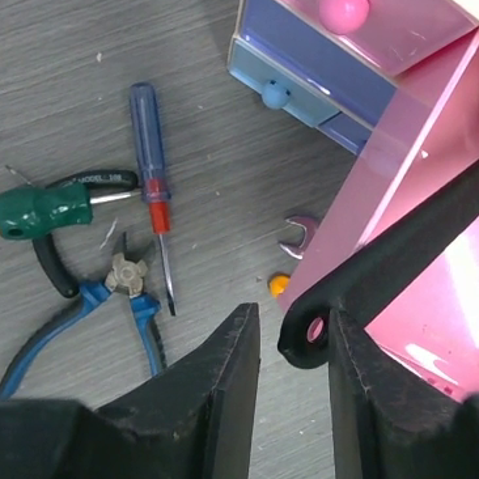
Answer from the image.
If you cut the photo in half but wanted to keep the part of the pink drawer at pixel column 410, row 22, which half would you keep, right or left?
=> Right.
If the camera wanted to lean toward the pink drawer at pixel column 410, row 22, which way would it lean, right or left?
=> Right.
